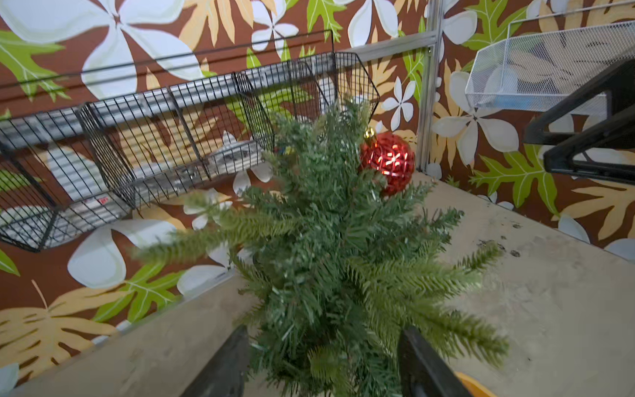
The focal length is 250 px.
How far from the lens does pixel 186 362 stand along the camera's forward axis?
45.9cm

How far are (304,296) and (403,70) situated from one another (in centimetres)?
72.2

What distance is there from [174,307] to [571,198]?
960 mm

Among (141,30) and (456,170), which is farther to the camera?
(456,170)

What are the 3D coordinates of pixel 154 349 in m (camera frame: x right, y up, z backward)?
(-0.315, -0.273, -0.488)

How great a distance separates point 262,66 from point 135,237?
40.2 centimetres

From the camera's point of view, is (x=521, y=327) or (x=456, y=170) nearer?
(x=521, y=327)

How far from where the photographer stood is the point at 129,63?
399 millimetres

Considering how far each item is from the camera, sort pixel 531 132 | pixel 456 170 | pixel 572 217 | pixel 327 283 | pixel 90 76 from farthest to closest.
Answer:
pixel 456 170
pixel 572 217
pixel 90 76
pixel 531 132
pixel 327 283

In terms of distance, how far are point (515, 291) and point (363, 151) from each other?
0.470 metres

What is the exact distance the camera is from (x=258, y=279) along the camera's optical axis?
0.919 feet

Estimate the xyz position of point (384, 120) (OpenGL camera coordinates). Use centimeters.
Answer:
(20.4, 22.2, -74.6)

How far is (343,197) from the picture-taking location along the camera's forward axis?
0.209m

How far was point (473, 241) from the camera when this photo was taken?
580mm

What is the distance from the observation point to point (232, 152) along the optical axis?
481mm

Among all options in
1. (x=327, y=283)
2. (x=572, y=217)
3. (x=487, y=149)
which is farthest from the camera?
(x=487, y=149)

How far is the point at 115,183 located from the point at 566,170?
23.52 inches

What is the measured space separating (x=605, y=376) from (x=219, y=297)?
2.214 ft

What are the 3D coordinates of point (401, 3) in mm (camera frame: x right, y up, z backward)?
(212, 460, -621)

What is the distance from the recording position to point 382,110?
0.726 metres

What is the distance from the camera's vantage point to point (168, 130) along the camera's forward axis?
18.21 inches

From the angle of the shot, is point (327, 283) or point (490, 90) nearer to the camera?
point (327, 283)

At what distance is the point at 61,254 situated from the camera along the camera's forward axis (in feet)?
1.483
